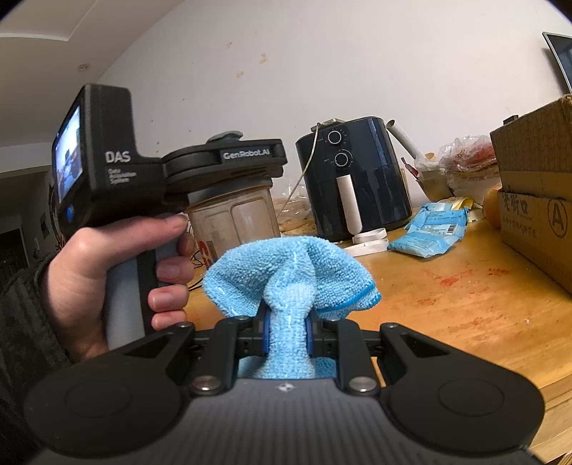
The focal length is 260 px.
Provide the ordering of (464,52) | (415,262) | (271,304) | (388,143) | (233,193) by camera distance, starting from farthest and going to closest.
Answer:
(464,52), (388,143), (415,262), (233,193), (271,304)

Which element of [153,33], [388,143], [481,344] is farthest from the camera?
[153,33]

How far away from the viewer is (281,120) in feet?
3.660

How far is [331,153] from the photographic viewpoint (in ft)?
2.056

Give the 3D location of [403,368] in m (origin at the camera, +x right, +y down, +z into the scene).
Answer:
(0.033, 0.034, 0.061)

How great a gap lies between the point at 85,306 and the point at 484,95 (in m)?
1.326

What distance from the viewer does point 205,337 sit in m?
0.087

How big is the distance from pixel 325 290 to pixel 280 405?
79mm

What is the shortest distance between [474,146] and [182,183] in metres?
0.513

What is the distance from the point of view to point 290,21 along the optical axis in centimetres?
96.0

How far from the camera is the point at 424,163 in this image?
2.140 feet

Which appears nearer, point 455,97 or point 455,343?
point 455,343

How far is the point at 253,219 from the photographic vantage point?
0.243 m

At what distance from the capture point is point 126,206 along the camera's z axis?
0.134m

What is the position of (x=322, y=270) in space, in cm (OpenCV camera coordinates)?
(1.8, 1.3, 12.4)

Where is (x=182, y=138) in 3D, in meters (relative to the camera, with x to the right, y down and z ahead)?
(-0.566, -0.579, 1.332)

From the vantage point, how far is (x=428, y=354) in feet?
0.223

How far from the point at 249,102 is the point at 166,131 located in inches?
22.30

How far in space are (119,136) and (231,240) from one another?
5.49 inches

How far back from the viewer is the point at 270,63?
1058 mm

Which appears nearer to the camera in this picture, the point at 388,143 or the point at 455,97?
the point at 388,143

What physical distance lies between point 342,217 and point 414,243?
26.7 cm

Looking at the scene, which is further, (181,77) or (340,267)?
(181,77)
